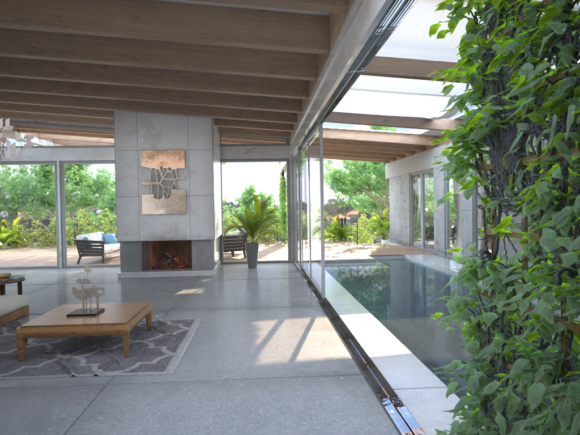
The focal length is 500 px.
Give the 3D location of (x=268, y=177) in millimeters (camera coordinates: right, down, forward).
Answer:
(-545, -1039, 12892)

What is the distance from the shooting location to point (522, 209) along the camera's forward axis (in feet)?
4.91

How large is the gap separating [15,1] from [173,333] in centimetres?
394

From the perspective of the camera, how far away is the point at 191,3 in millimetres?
5350

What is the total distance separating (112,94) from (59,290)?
3641 millimetres

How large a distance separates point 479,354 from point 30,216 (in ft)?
42.6

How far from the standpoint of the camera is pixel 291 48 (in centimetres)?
546

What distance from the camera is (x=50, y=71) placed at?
756cm

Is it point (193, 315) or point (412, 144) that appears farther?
point (412, 144)

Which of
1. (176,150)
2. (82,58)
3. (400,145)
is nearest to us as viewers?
(82,58)

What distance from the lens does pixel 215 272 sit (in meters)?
11.2

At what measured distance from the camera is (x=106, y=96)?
345 inches

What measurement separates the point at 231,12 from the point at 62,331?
12.1 feet

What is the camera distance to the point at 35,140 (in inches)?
493

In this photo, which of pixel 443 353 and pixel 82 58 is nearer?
pixel 443 353

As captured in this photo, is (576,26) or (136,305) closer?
(576,26)

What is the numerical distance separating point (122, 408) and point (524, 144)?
10.9 ft

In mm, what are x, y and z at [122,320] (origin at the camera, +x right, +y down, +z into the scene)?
(-1648, 1018, 4946)

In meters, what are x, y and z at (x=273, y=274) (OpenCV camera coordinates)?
(-0.34, 1.22, 10.65)

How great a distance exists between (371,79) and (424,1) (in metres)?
2.77

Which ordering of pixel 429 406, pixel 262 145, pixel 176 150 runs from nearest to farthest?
1. pixel 429 406
2. pixel 176 150
3. pixel 262 145

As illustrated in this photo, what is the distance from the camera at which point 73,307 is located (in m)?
5.68

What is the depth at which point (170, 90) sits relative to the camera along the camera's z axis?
8828 millimetres
